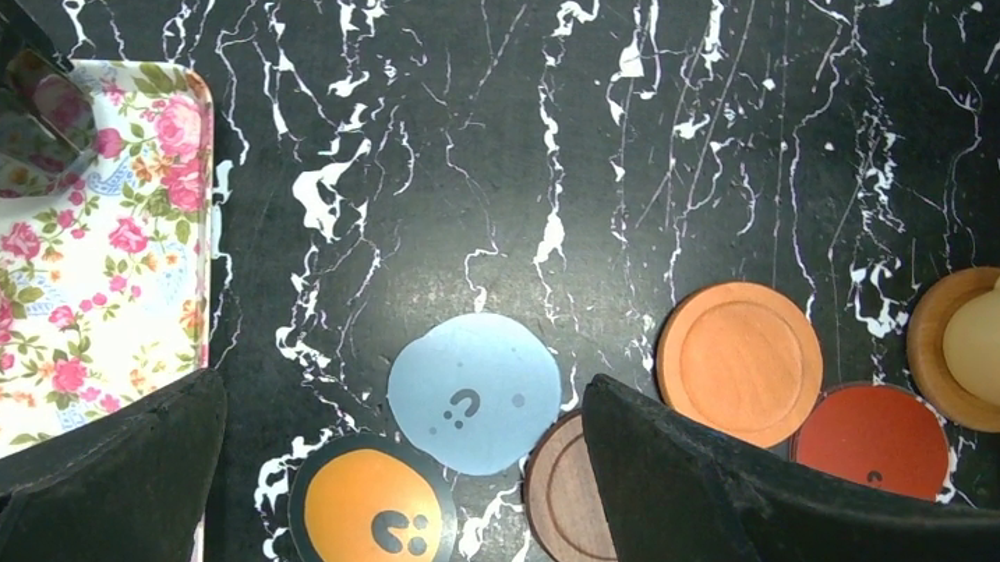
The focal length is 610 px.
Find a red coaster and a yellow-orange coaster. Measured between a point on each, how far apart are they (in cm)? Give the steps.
Red coaster: at (872, 441), depth ≈ 32.3 cm
Yellow-orange coaster: at (371, 513), depth ≈ 30.9 cm
Gap in the image plane ≈ 27.3 cm
Depth gap = 32.3 − 30.9 = 1.4 cm
Distance = √(gap in the image plane² + depth gap²) = √(27.3² + 1.4²) = 27.3 cm
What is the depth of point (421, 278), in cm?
31.9
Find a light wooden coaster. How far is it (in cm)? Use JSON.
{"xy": [564, 506], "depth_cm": 30.9}
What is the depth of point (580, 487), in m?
0.310
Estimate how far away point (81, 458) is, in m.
0.090
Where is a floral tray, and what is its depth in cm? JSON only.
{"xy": [91, 250], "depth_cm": 30.6}
